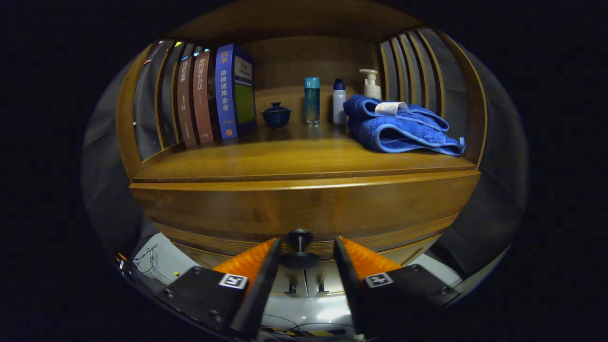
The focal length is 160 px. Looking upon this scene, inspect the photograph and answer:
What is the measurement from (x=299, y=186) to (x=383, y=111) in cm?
14.8

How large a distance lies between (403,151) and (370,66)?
41.3cm

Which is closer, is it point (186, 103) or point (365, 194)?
point (365, 194)

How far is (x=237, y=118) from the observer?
27.7 centimetres

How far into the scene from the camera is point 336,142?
0.674ft

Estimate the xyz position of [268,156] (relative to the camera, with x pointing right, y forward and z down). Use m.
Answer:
(-0.041, 0.162, -0.026)

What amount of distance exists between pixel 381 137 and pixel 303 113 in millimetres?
324

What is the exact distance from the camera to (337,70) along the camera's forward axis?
0.349 metres

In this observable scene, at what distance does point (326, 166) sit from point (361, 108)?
11.0cm

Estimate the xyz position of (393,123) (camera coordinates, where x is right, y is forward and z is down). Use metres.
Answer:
(0.098, 0.147, -0.070)

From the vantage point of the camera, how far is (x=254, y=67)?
0.331 metres

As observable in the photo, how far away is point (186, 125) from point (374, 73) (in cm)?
45.6

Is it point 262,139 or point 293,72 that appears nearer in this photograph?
point 262,139

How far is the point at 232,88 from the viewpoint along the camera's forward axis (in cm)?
23.0

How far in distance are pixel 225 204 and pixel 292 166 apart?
0.070 metres

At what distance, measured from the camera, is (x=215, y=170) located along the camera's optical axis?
5.25 inches

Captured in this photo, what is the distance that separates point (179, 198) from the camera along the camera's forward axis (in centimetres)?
11.7

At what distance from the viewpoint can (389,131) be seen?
0.162 meters

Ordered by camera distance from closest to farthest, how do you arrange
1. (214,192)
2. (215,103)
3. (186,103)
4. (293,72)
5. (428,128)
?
(214,192) → (428,128) → (186,103) → (215,103) → (293,72)

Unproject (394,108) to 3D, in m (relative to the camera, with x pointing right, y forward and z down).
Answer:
(0.106, 0.149, -0.096)

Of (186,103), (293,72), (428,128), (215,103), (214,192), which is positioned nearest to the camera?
(214,192)

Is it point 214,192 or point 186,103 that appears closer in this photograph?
point 214,192

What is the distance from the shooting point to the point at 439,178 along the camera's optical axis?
0.113 metres
